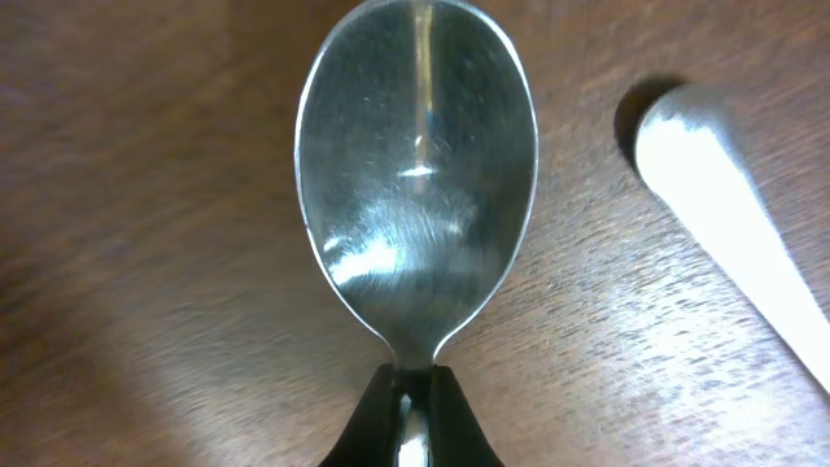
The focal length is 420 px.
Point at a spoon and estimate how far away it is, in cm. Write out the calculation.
Position in the image: (416, 140)
Endpoints: (309, 233), (523, 233)
Size in pixels = 523 - 309 = 214 px
Real size ≈ 4.6 cm
Distance from the camera = focal length * real size / size in pixels = 420 * 4.6 / 214 = 9.0 cm
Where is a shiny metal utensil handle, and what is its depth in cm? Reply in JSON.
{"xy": [391, 439], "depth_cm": 7.0}
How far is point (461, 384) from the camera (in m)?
0.104
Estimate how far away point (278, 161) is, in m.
0.088
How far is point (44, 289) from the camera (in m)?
0.095
